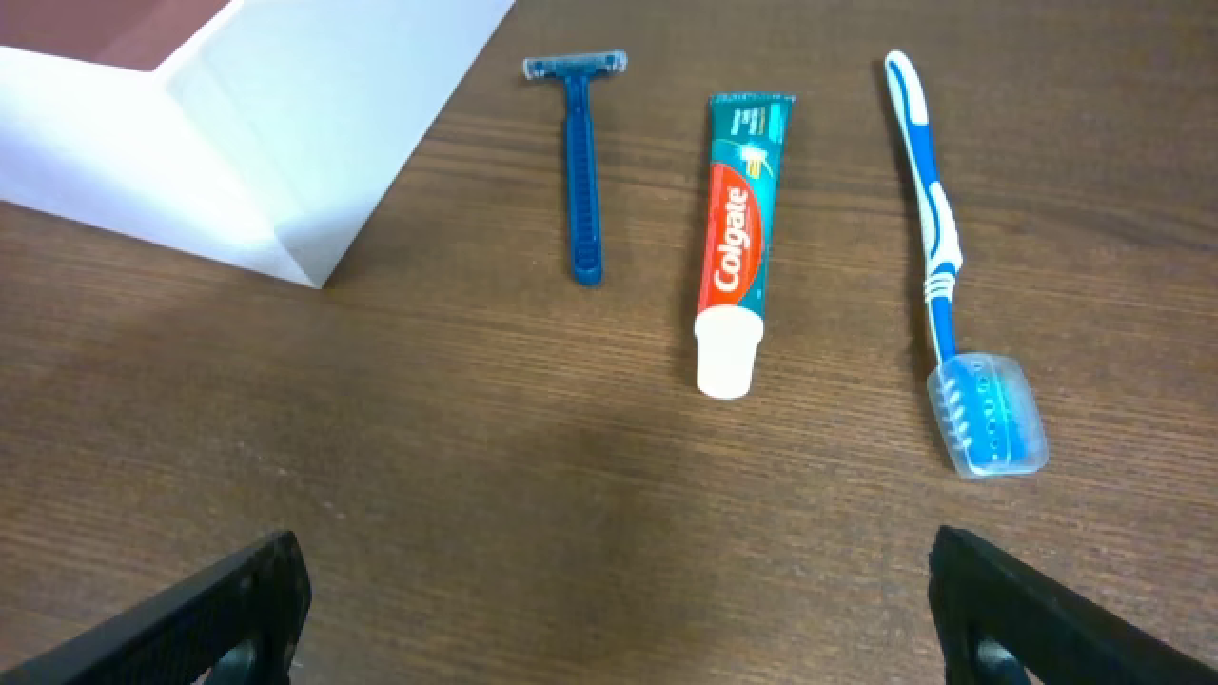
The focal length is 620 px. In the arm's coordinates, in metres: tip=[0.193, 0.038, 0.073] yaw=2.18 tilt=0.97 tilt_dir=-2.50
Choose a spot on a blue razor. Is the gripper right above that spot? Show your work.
Blue razor: pixel (573, 67)
Spot straight below the gripper: (620, 627)
Gap right in the image ≈ -0.019 m
Gap up in the image ≈ 0.231 m
Image right, in the arm's axes = (cos(yaw), sin(yaw)) = (cos(2.18), sin(2.18)) = (-0.572, 0.820)
Image up, in the arm's axes = (-sin(yaw), cos(yaw)) = (-0.820, -0.572)
Move = gap right × image right + gap up × image up = -0.019 × (-0.572, 0.820) + 0.231 × (-0.820, -0.572) = (-0.179, -0.148) m
Goal = tip + move = (0.193, 0.038) + (-0.179, -0.148) = (0.014, -0.110) m
Length of the move = √((-0.179)² + (-0.148)²) = 0.232 m
Lined up (within 0.02 m)? 0.232 ≥ 0.02, so no
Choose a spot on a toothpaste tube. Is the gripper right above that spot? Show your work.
Toothpaste tube: pixel (750, 115)
Spot straight below the gripper: (620, 627)
Gap right in the image ≈ 0.055 m
Gap up in the image ≈ 0.189 m
Image right, in the arm's axes = (cos(yaw), sin(yaw)) = (cos(2.18), sin(2.18)) = (-0.572, 0.820)
Image up, in the arm's axes = (-sin(yaw), cos(yaw)) = (-0.820, -0.572)
Move = gap right × image right + gap up × image up = 0.055 × (-0.572, 0.820) + 0.189 × (-0.820, -0.572) = (-0.186, -0.063) m
Goal = tip + move = (0.193, 0.038) + (-0.186, -0.063) = (0.007, -0.025) m
Length of the move = √((-0.186)² + (-0.063)²) = 0.196 m
Lined up (within 0.02 m)? 0.196 ≥ 0.02, so no
